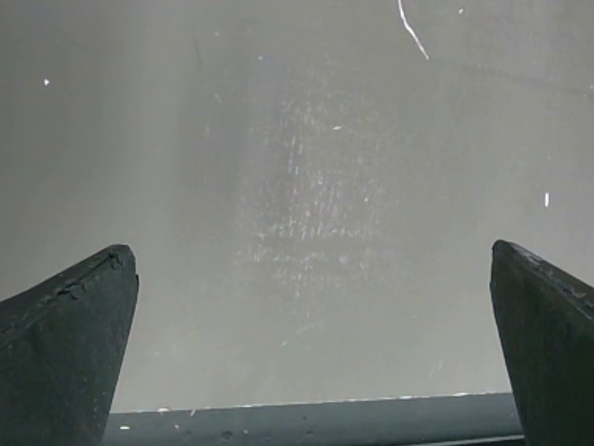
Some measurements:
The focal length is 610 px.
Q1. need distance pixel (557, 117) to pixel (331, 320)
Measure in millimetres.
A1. 176 mm.

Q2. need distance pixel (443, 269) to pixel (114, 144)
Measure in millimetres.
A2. 186 mm.

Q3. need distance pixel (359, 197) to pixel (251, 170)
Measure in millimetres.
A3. 59 mm.

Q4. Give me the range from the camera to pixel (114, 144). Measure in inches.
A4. 10.4 in.

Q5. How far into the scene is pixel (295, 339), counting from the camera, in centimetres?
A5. 31.3 cm.

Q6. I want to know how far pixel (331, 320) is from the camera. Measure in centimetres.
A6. 31.9 cm.

